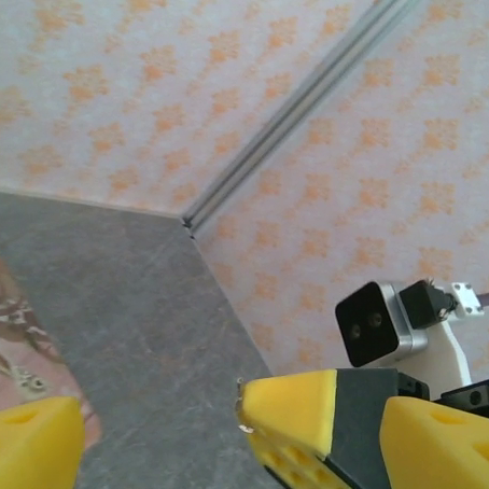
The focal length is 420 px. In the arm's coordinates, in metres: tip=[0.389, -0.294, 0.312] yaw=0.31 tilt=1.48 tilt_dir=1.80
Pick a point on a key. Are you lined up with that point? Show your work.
Key: at (241, 406)
Going straight down, the gripper lands: below the picture
Offset right in the picture ≈ 0.046 m
Offset up in the picture ≈ 0.052 m
Picture right, in the arm's axes = (cos(yaw), sin(yaw)) = (cos(0.31), sin(0.31)) = (0.952, 0.305)
Picture up, in the arm's axes = (-sin(yaw), cos(yaw)) = (-0.305, 0.952)
Move = offset right × picture right + offset up × picture up = 0.046 × (0.952, 0.305) + 0.052 × (-0.305, 0.952) = (0.028, 0.064) m
Target = tip + move = (0.389, -0.294) + (0.028, 0.064) = (0.417, -0.230) m
Distance to move = √(0.028² + 0.064²) = 0.070 m
Lined up (within 0.02 m)? 0.070 ≥ 0.02, so no
